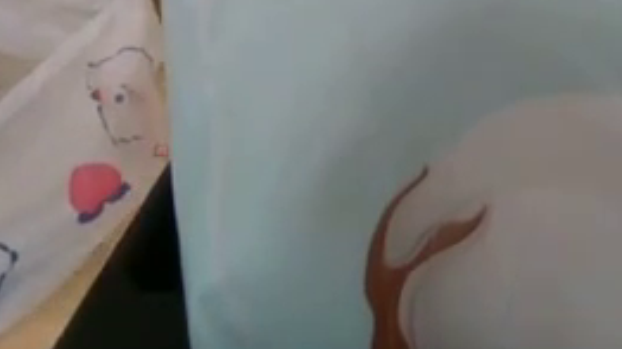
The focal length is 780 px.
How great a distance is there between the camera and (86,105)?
39.4cm

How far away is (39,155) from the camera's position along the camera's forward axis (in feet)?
1.247

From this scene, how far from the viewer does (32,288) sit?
0.359 metres

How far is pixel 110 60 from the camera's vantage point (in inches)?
16.17

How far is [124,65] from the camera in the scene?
0.412 m

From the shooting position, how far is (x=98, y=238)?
14.60 inches

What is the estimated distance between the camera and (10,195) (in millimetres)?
370
